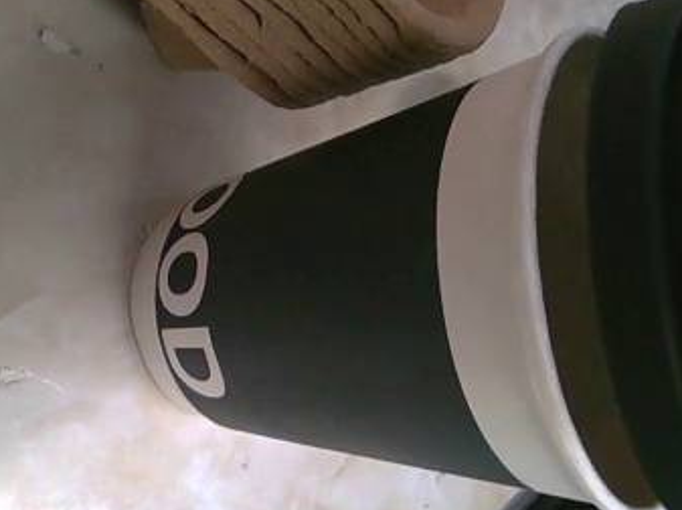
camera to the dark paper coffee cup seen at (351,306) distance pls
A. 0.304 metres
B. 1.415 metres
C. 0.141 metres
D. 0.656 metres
C. 0.141 metres
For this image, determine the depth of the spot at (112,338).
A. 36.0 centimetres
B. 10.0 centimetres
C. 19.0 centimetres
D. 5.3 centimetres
C. 19.0 centimetres
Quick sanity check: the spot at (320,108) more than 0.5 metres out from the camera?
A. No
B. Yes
A. No
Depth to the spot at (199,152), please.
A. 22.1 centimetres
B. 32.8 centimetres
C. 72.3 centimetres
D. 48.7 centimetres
A. 22.1 centimetres
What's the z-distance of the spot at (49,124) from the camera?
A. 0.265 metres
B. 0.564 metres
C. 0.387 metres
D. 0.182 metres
D. 0.182 metres
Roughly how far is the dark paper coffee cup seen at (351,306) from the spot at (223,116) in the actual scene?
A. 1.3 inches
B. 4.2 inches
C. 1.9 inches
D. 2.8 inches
B. 4.2 inches
